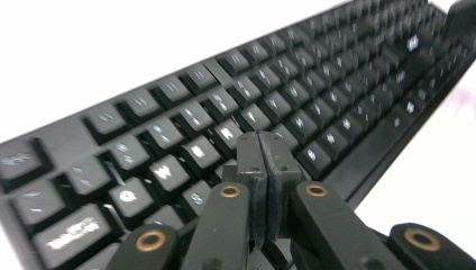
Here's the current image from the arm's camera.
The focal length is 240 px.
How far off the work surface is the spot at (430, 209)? Its height is 0.0cm.
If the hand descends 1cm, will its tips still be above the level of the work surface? Yes
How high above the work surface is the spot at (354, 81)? Its height is 2.1cm.
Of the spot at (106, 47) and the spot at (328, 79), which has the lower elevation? It's the spot at (106, 47).
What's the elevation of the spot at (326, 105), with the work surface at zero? It's 2.1cm up.
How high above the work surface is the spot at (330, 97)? It's 2.1cm up.
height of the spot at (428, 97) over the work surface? It's 1.9cm up.
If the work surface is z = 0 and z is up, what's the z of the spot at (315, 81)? It's 2.2cm up.
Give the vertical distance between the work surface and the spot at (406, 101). It's 2.0cm up.
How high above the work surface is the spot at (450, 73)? Its height is 1.9cm.
